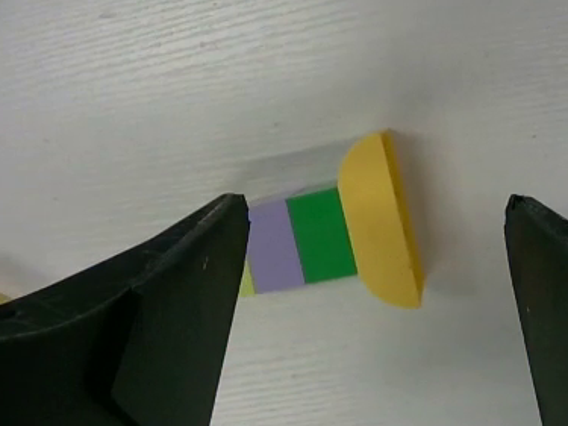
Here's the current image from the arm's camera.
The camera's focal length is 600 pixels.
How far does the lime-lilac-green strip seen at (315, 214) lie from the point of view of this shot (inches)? 8.3
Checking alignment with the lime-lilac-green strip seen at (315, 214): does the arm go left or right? left
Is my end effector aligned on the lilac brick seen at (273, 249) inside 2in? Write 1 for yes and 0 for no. 0
